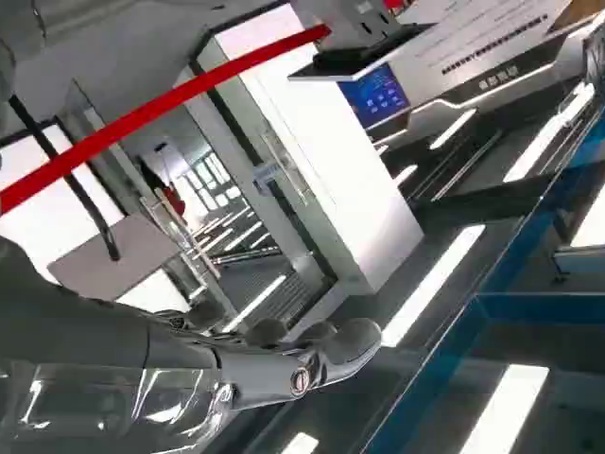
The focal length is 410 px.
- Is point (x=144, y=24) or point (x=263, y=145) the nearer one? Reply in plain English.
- Should be point (x=144, y=24).
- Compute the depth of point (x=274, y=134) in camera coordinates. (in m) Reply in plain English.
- Roughly 3.3 m from the viewpoint.
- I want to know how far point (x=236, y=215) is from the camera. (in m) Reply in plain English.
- Depth: 4.5 m.
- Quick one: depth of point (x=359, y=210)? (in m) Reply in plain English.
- Its depth is about 3.5 m.
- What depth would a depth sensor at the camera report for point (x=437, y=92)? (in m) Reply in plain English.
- Depth: 6.7 m.
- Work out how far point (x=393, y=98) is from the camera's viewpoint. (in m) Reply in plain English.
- It's roughly 7.1 m from the lens.
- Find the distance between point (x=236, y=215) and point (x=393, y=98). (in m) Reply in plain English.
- Close to 4.0 m.
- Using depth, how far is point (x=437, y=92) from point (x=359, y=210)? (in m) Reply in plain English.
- It's about 4.1 m.
